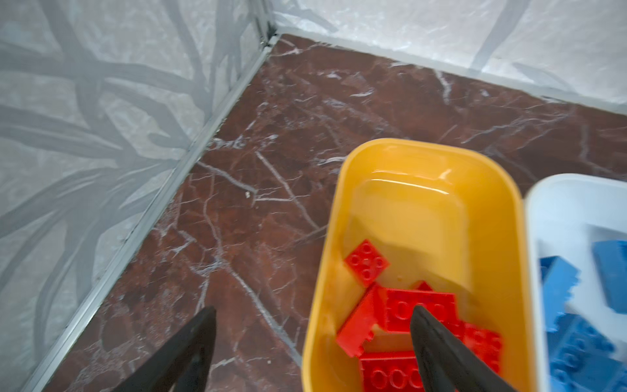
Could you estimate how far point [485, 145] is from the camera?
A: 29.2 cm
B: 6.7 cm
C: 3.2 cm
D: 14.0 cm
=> A
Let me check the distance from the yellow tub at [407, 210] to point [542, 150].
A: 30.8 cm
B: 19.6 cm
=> B
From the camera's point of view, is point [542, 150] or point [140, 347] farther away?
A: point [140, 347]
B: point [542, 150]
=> B
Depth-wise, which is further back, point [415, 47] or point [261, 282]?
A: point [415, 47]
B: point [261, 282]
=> A
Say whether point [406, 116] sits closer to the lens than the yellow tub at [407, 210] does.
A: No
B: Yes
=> A
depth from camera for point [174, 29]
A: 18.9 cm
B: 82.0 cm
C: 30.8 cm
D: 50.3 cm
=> C
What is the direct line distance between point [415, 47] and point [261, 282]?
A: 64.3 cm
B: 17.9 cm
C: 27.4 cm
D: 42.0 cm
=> D
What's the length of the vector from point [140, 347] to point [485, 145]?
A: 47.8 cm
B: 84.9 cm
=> A
